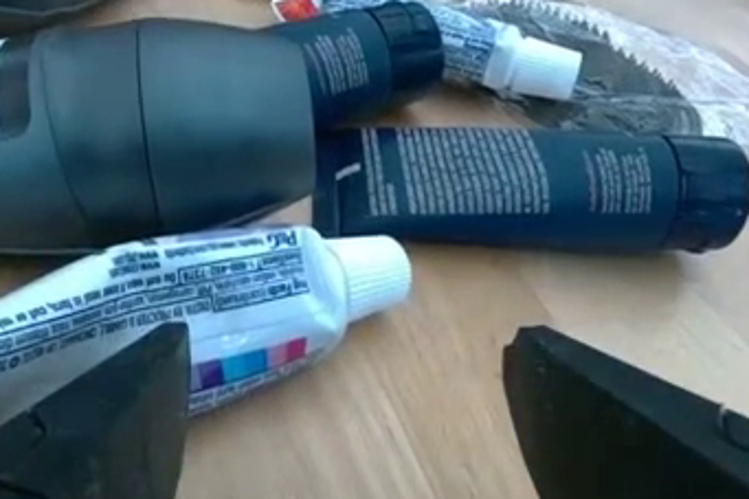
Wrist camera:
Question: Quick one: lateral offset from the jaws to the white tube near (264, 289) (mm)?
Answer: 13 millimetres to the left

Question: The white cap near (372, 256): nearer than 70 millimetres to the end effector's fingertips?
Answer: yes

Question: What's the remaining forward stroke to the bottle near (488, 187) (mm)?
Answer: around 68 millimetres

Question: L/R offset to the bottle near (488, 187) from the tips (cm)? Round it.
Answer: 4 centimetres to the right

